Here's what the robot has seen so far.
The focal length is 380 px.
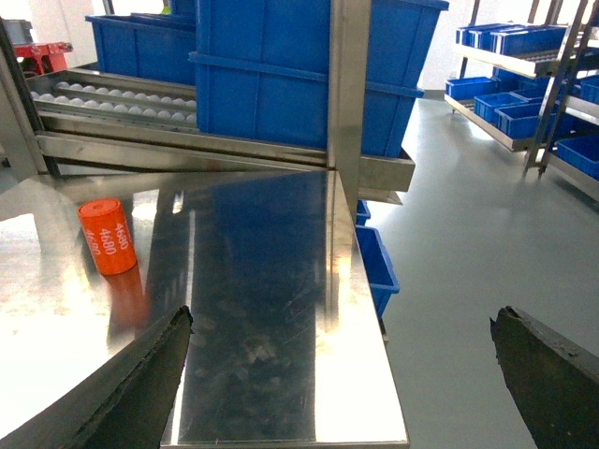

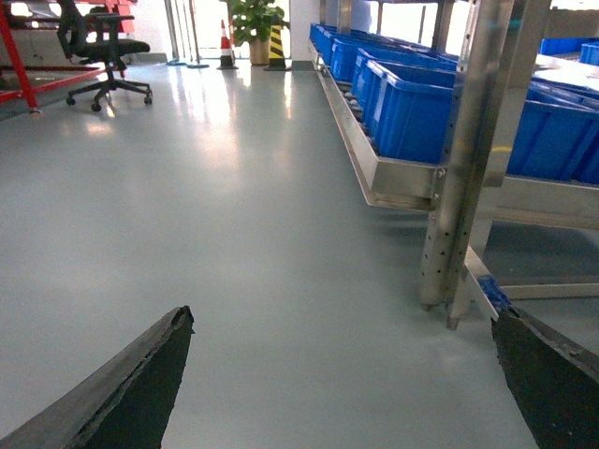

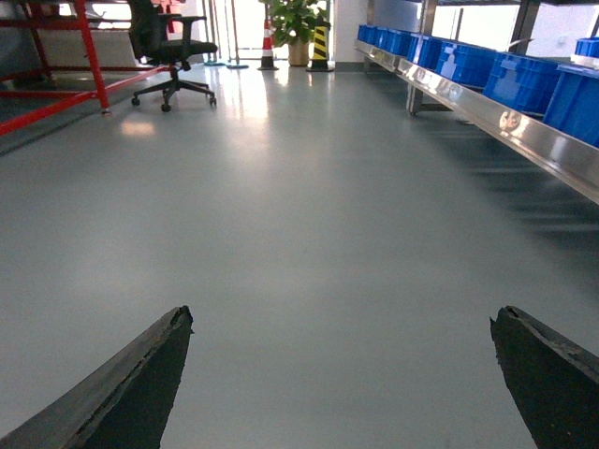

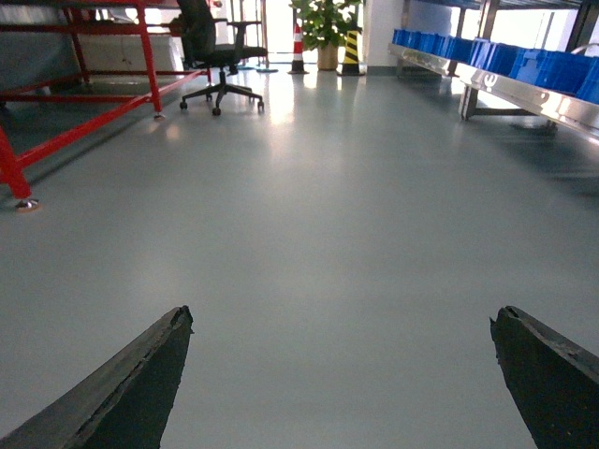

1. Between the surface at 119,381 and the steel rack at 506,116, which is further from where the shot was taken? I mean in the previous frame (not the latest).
The steel rack at 506,116
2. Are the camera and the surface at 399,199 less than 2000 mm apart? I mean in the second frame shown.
Yep
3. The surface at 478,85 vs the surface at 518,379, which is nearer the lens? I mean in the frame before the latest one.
The surface at 518,379
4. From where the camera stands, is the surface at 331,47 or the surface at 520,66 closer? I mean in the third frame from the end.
The surface at 520,66
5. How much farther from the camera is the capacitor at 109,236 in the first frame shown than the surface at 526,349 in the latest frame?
351 mm
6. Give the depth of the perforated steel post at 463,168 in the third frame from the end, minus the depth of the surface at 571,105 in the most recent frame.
-702 mm
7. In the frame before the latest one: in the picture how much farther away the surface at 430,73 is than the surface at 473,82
281 mm
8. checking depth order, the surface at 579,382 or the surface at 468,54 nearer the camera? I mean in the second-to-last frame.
The surface at 579,382
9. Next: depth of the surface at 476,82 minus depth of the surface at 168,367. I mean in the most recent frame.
2073 mm
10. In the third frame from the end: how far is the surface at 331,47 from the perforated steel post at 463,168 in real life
1495 mm
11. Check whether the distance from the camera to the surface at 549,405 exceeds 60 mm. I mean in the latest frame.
Yep
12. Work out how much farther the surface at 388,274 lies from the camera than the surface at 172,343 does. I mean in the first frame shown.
1076 mm
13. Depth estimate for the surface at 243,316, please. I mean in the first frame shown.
400 mm
